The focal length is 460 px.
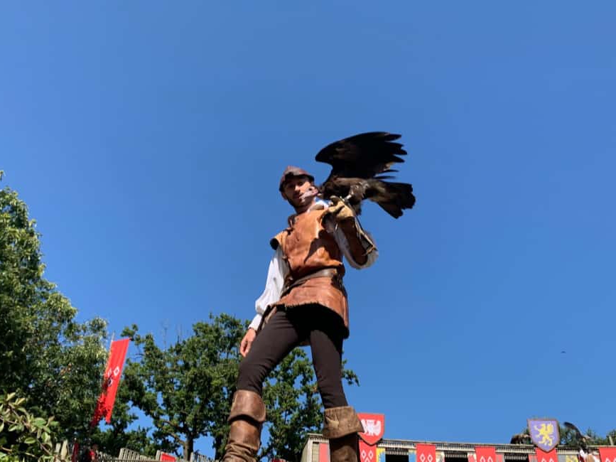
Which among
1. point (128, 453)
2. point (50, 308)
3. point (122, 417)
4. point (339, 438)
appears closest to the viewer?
point (339, 438)

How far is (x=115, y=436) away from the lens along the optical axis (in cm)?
2436

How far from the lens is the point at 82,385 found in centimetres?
1654

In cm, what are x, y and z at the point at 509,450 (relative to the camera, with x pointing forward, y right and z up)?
(2235, 987, -1075)

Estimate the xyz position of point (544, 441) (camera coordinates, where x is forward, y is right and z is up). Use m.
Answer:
(21.34, 11.10, -9.87)

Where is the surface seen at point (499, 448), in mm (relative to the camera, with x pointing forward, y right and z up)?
(22621, 9530, -10774)

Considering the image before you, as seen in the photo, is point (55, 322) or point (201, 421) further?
point (201, 421)

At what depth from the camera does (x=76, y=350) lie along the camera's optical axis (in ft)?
52.4

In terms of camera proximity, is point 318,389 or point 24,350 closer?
point 318,389

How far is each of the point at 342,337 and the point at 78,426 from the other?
19034 millimetres

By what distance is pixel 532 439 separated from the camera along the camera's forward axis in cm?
2144

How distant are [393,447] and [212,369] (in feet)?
35.3

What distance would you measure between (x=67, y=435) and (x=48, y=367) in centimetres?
382

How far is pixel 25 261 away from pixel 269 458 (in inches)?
601

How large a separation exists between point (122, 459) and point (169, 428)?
13931 mm

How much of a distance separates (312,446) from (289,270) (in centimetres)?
2128

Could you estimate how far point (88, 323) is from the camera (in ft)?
63.2

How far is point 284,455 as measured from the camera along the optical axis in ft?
77.0

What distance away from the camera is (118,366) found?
16.8m

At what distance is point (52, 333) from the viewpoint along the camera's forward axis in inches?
637

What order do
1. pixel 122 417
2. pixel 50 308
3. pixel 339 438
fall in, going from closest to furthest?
pixel 339 438
pixel 50 308
pixel 122 417

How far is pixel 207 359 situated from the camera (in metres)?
27.0

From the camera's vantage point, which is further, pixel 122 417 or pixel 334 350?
pixel 122 417
